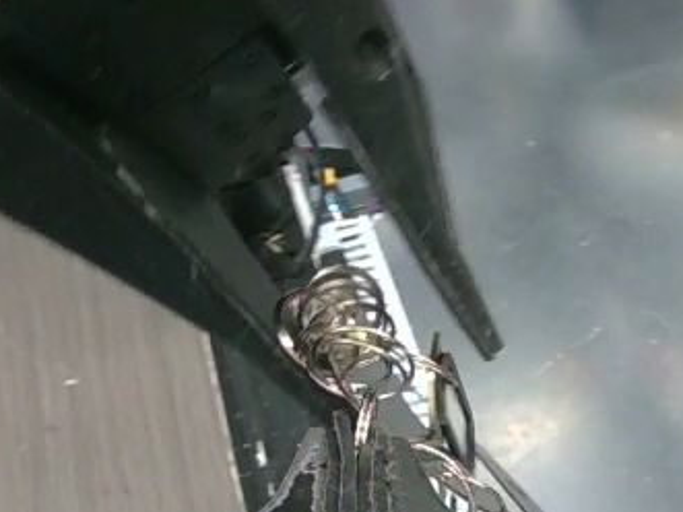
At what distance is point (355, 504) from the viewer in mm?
102

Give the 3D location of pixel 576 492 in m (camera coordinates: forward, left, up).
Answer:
(0.481, -0.145, -0.145)

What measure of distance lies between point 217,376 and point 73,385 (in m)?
0.101

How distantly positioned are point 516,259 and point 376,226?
10.7 cm

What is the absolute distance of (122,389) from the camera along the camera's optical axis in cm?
55.3

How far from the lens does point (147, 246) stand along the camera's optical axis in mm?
166

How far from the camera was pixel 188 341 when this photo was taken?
1.868 feet

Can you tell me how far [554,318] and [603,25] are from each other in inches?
11.60

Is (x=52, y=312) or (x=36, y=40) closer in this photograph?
(x=36, y=40)

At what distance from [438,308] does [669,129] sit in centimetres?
24.3

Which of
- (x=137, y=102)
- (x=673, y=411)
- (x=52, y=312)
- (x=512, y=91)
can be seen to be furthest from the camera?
(x=512, y=91)

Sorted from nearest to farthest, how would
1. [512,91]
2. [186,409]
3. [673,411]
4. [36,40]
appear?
[36,40] < [673,411] < [186,409] < [512,91]

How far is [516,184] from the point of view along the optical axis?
61.8cm

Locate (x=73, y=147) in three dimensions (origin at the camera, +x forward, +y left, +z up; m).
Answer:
(0.148, 0.047, 0.019)

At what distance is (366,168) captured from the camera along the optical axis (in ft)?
0.556

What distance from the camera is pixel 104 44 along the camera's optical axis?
15.4 centimetres

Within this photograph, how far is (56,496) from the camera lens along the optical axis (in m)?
0.513

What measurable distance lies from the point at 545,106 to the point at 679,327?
21.7 centimetres

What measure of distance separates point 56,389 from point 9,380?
0.118 ft

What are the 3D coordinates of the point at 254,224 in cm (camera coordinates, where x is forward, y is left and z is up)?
(58.6, 6.1, 2.1)

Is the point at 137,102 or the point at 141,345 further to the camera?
the point at 141,345

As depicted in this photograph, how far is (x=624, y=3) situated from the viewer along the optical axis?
2.360 feet
